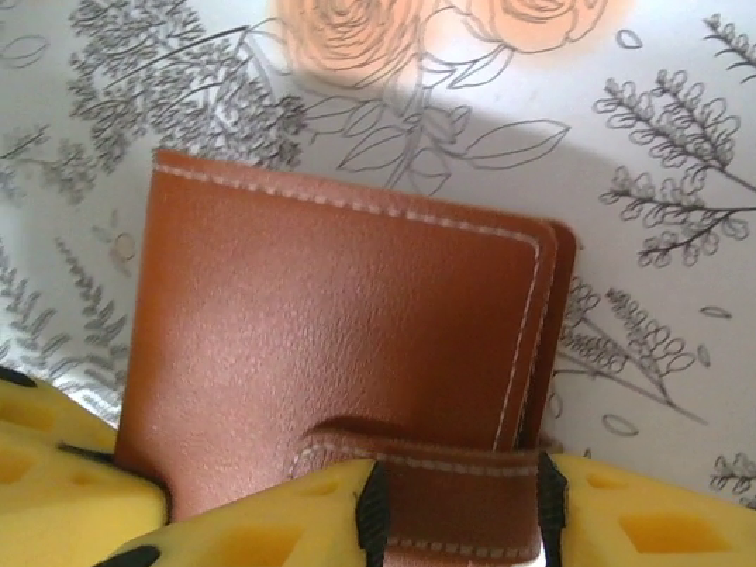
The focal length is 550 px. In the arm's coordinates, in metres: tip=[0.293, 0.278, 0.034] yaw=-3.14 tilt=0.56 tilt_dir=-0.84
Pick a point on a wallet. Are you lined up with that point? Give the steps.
Wallet: pixel (327, 321)
Spot straight below the gripper: (461, 481)
Error right in the picture ≈ -0.022 m
Error up in the picture ≈ 0.027 m
Picture right, in the arm's axes = (cos(yaw), sin(yaw)) = (cos(-3.14), sin(-3.14)) = (-1.000, -0.002)
Picture up, in the arm's axes = (-sin(yaw), cos(yaw)) = (0.002, -1.000)
Move = error right × picture right + error up × picture up = -0.022 × (-1.000, -0.002) + 0.027 × (0.002, -1.000) = (0.022, -0.027) m
New position = tip + move = (0.293, 0.278) + (0.022, -0.027) = (0.315, 0.251) m
Distance to move = √(0.022² + (-0.027)²) = 0.035 m
Lined up (within 0.02 m)? 0.035 ≥ 0.02, so no
